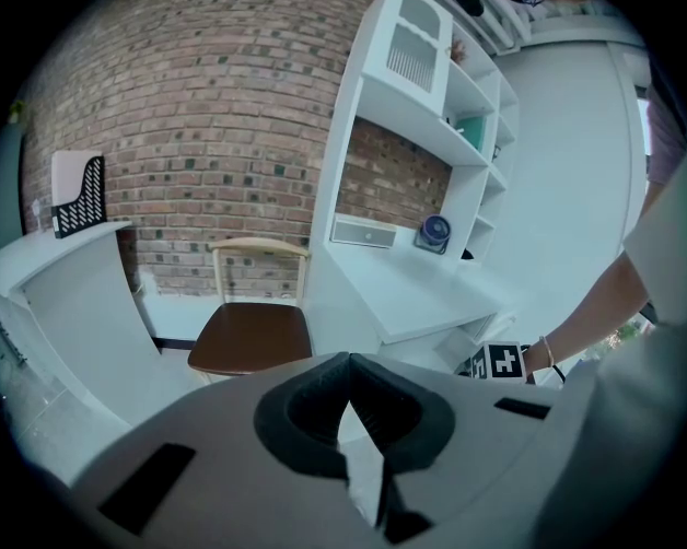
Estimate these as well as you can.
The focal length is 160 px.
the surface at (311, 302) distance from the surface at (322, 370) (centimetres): 49
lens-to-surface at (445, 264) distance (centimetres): 59
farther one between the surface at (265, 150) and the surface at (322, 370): surface at (265, 150)
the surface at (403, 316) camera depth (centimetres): 22
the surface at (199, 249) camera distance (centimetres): 53
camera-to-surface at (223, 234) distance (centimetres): 54
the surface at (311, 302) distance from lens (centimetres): 56
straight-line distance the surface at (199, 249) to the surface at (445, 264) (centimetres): 98
